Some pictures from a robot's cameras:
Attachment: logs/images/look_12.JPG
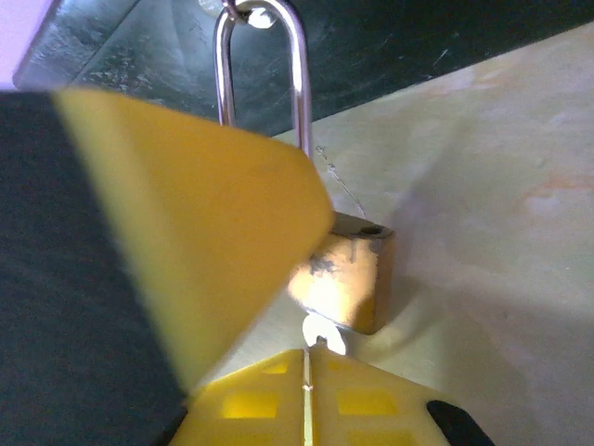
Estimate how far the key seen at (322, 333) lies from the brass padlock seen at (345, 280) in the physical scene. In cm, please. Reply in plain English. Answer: roughly 2.9 cm
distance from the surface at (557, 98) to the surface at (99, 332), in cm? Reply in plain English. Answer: Around 10.2 cm.
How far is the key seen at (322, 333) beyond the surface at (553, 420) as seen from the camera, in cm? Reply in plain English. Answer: 4.2 cm, approximately.
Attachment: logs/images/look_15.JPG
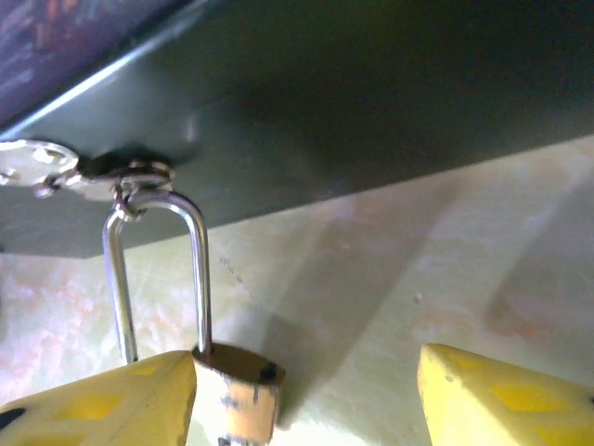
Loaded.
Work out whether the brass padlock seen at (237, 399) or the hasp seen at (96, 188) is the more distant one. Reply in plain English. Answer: The brass padlock sits farther back.
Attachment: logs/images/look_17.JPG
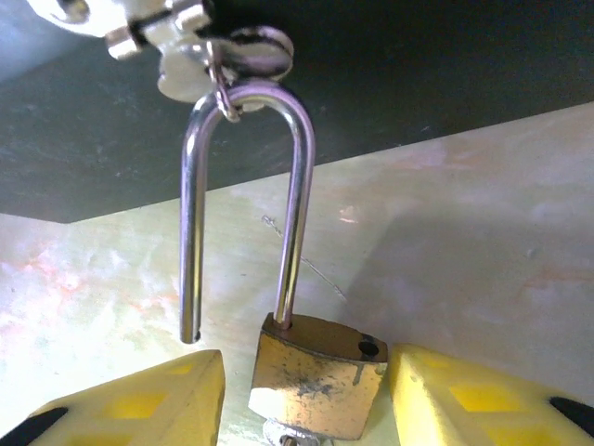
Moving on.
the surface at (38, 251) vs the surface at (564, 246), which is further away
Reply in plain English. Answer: My answer is the surface at (38, 251).
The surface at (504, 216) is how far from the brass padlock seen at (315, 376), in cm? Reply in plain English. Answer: Somewhere around 6.2 cm.
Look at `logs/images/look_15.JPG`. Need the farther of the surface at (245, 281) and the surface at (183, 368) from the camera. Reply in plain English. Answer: The surface at (245, 281), it's more distant.
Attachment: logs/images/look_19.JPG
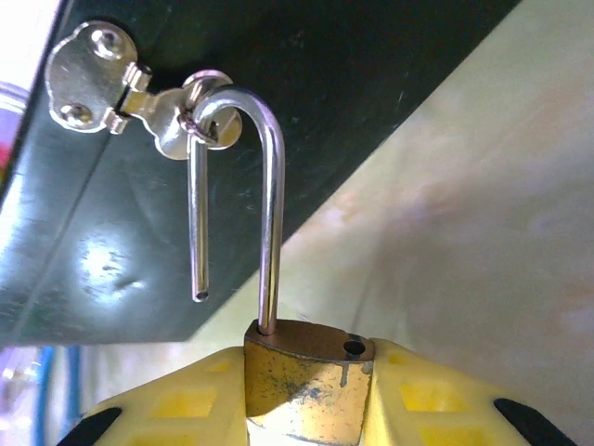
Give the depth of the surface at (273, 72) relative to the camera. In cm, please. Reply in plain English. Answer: Maybe 8.3 cm.
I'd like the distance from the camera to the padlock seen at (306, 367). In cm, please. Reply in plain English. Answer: Roughly 7.5 cm from the viewpoint.
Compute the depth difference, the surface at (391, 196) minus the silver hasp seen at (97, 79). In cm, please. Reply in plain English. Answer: The surface at (391, 196) is farther by 3.5 cm.
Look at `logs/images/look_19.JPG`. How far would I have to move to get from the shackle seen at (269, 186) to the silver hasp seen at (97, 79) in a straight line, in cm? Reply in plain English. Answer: Estimated: 4.1 cm.
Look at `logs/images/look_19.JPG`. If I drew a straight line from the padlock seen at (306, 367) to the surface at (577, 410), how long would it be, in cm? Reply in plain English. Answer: 5.2 cm
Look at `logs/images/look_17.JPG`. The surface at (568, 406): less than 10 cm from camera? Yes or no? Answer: yes
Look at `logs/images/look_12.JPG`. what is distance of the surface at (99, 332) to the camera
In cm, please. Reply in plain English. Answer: Approximately 3.5 cm.
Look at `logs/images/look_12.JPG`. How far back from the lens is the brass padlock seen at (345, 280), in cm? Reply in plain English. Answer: That's 8.8 cm.
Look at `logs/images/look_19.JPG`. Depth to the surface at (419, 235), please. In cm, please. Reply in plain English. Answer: The surface at (419, 235) sits about 9.8 cm away.
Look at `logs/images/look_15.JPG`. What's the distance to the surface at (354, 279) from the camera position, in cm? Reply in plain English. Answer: Close to 11.3 cm.
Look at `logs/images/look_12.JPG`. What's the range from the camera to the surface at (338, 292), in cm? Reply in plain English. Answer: The surface at (338, 292) sits about 9.0 cm away.
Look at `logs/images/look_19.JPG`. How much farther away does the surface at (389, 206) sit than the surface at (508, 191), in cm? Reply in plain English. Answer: Depth difference is 2.3 cm.
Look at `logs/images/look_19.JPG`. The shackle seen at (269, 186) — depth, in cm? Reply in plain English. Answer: Looks like 7.3 cm.
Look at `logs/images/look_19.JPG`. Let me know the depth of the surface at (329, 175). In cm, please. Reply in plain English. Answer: It's 11.7 cm away.
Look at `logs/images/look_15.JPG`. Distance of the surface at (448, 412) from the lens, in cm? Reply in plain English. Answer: About 7.6 cm from the camera.
